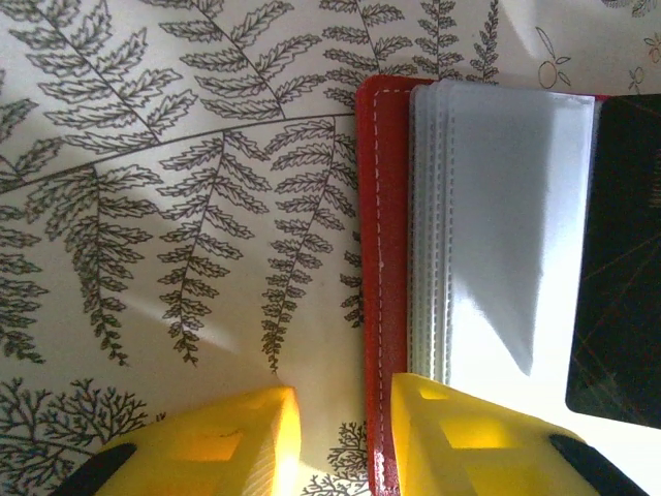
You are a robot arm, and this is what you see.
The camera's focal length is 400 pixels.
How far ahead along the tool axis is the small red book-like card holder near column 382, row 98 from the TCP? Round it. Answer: Projected onto the approach axis, the distance from the fingertips to the small red book-like card holder near column 382, row 98 comes to 2 cm.
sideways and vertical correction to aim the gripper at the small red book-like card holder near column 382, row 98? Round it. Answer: Depth aside, aligning with the small red book-like card holder near column 382, row 98 needs a move of 1 cm to the right and 6 cm up.
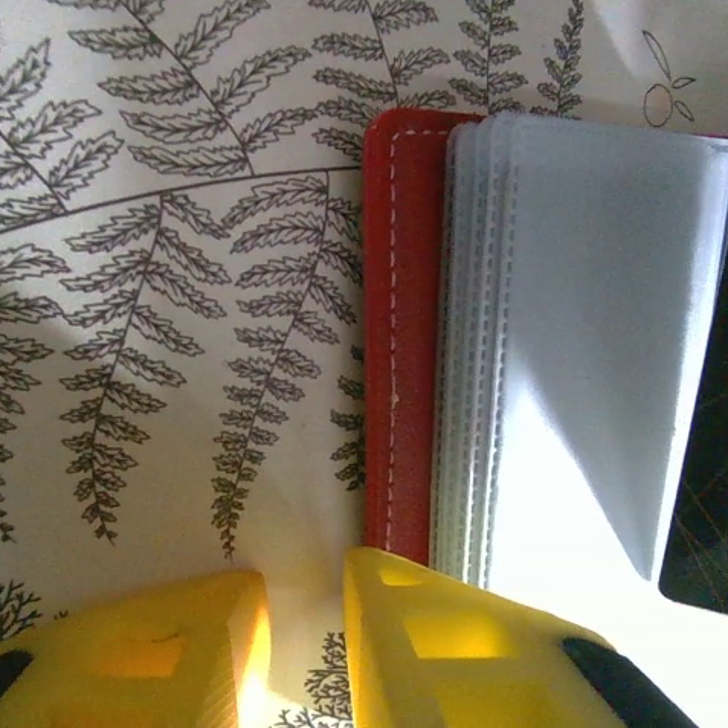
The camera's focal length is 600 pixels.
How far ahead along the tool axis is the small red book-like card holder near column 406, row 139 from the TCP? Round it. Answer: Projected onto the approach axis, the distance from the fingertips to the small red book-like card holder near column 406, row 139 comes to 2 cm.
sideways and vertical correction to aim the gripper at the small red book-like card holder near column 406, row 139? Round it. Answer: Depth aside, aligning with the small red book-like card holder near column 406, row 139 needs a move of 2 cm to the right and 6 cm up.
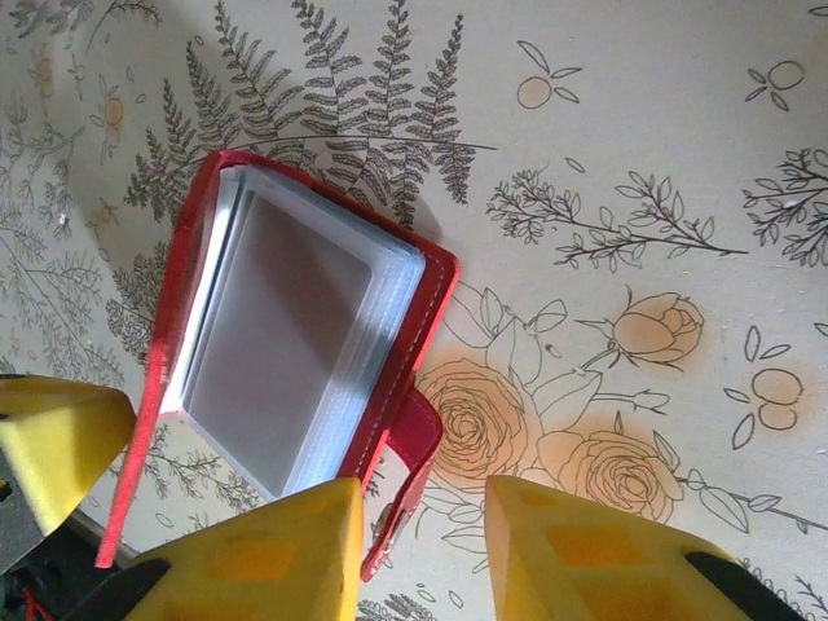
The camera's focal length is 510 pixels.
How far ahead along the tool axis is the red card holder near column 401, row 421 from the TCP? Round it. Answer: Projected onto the approach axis, the distance from the fingertips to the red card holder near column 401, row 421 comes to 5 cm.
